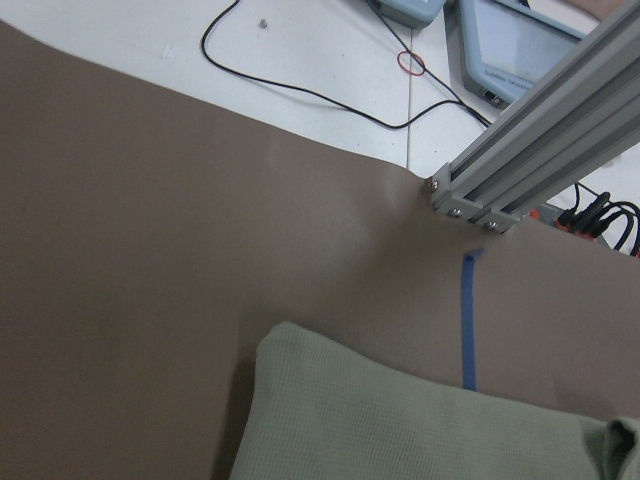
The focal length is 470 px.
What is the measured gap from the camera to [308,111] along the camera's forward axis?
1.616 ft

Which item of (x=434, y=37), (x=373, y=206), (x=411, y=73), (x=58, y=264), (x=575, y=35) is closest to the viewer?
(x=58, y=264)

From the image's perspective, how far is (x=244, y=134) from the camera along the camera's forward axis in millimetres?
317

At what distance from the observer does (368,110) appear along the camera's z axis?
527mm

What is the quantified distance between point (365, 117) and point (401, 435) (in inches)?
14.04

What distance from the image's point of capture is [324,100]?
50.9 cm

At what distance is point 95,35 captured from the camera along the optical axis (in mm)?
436

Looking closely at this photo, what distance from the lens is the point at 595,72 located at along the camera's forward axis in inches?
9.31

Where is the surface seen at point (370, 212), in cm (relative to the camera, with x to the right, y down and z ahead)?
(3.5, -2.1, 32.9)

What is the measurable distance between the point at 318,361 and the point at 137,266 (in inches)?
4.38

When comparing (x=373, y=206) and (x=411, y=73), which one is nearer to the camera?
(x=373, y=206)

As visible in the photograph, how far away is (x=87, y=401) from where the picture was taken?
0.22 metres

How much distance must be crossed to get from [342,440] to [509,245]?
0.21 meters

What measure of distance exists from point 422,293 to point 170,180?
179mm

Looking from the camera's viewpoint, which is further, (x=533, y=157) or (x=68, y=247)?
(x=533, y=157)

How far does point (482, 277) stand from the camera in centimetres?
34.3

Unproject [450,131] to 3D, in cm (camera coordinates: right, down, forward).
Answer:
(15.8, -13.5, 56.5)

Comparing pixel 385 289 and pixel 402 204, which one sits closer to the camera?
pixel 385 289

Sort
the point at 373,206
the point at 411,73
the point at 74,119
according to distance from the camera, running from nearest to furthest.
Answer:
the point at 74,119 < the point at 373,206 < the point at 411,73

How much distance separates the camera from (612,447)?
1.010 feet

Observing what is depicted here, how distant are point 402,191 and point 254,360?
170 millimetres

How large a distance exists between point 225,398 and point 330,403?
2.28 inches

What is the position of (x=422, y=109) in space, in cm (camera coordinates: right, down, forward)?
(12.4, -16.2, 56.4)
